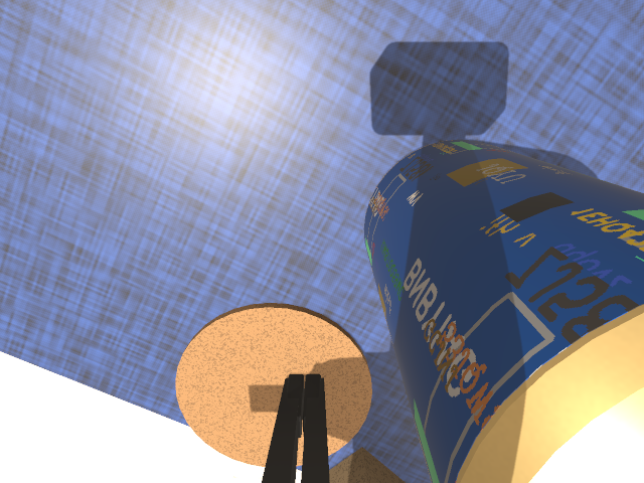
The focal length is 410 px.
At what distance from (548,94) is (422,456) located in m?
0.17

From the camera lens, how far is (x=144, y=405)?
0.19 meters

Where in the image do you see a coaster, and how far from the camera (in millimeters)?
[255,371], 181 millimeters

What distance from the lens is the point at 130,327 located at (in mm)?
178

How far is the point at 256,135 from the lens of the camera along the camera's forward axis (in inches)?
5.91

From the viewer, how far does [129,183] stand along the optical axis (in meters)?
0.16

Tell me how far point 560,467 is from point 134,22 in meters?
0.16

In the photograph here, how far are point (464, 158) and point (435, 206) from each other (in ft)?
0.09

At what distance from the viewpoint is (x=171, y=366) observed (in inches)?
7.28

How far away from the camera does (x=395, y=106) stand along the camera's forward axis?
0.15m

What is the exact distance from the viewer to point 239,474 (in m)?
0.21

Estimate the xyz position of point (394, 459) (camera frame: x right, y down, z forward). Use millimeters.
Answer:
(36, 108, 204)

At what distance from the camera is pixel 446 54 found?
0.462 ft

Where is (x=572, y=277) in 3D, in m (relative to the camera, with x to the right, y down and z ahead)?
(0.031, 0.004, 0.051)

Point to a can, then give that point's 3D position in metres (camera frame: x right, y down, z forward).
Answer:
(513,314), at (0.025, 0.009, 0.053)
